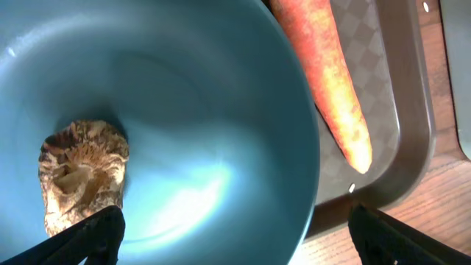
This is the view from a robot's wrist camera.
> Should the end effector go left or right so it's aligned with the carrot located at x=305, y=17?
right
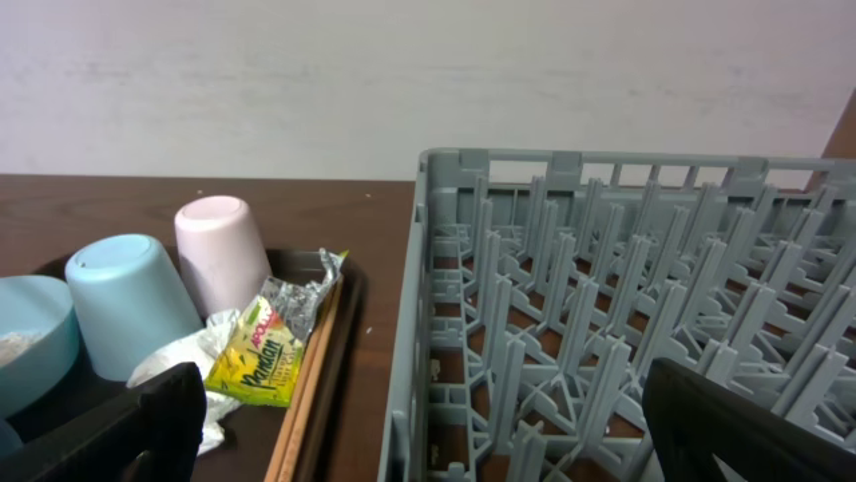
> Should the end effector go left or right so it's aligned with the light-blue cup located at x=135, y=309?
left
